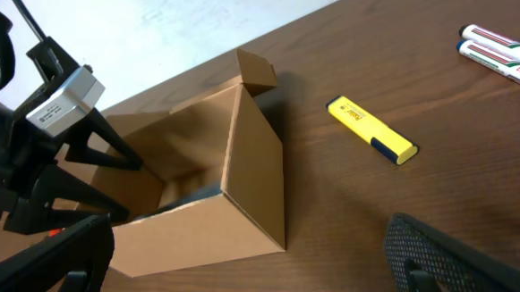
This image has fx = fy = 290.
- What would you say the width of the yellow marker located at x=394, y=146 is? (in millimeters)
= 24
